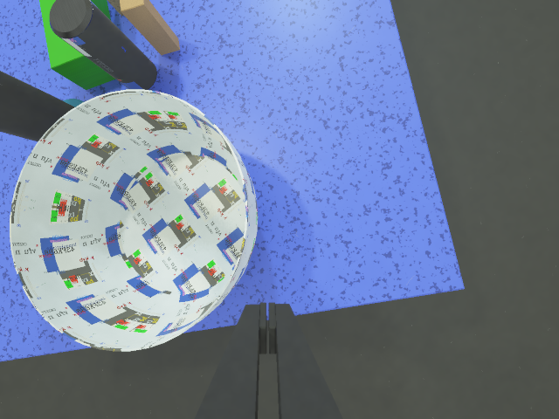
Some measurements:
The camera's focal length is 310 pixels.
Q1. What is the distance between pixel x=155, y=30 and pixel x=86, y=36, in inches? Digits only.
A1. 3.9

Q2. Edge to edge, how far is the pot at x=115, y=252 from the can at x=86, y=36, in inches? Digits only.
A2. 3.0

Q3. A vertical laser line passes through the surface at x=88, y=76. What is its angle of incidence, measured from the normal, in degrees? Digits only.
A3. 90

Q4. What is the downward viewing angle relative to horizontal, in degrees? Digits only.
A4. 79

